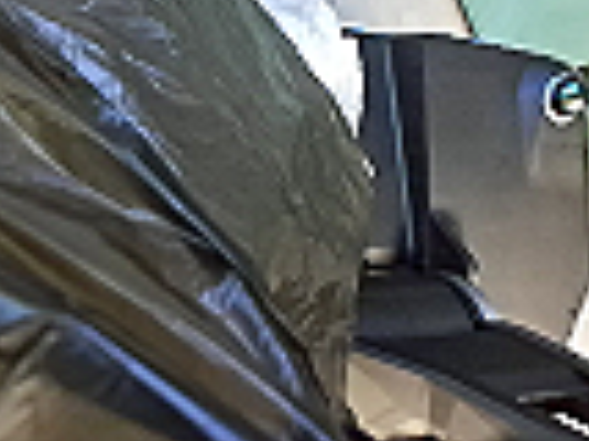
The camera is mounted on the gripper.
Input: Of the surface at [426, 113] and the surface at [498, 327], which sits deeper in the scene?
Output: surface at [426, 113]
Input: I wonder if the surface at [542, 146] is further away from the camera than the surface at [178, 217]. True or false?
Output: true
Input: Quick one: depth of the surface at [514, 278] in cm?
Output: 56.1
Input: what's the real distance the surface at [178, 217] to the surface at [399, 35]
(in cm)
Output: 47.1
Input: Quick one: depth of the surface at [399, 35] in cm?
Output: 54.7
